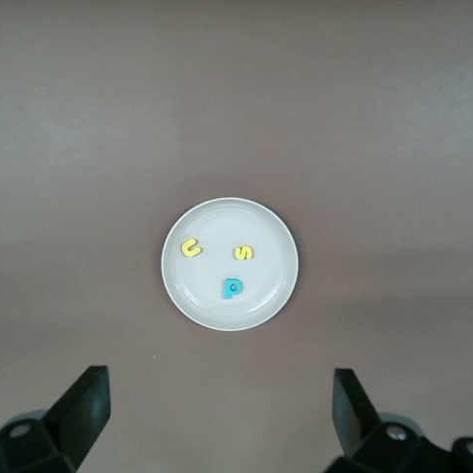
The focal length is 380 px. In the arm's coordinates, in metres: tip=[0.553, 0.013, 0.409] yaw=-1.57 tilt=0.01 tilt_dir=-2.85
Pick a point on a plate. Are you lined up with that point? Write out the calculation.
Plate: at (229, 251)
Spot straight below the gripper: (238, 243)
Gap right in the image ≈ -0.015 m
Gap up in the image ≈ -0.012 m
Image right, in the arm's axes = (cos(yaw), sin(yaw)) = (cos(-1.57), sin(-1.57)) = (0.001, -1.000)
Image up, in the arm's axes = (-sin(yaw), cos(yaw)) = (1.000, 0.001)
Move = gap right × image right + gap up × image up = -0.015 × (0.001, -1.000) + (-0.012) × (1.000, 0.001) = (-0.012, 0.015) m
New position = tip + move = (0.553, 0.013) + (-0.012, 0.015) = (0.541, 0.028) m
Distance to move = √((-0.012)² + 0.015²) = 0.019 m
Lined up (within 0.02 m)? 0.019 < 0.02, so yes
